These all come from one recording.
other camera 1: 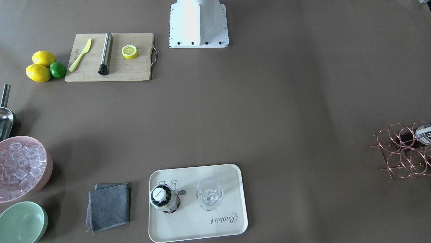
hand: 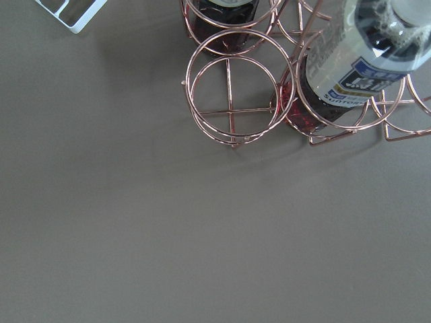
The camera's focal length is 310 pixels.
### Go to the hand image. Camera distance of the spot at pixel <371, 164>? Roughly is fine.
358 mm.

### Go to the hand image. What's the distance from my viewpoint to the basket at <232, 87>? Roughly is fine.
360 mm.

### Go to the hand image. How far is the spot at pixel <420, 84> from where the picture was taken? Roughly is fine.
364 mm.

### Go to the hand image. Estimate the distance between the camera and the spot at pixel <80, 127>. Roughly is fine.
355 mm.

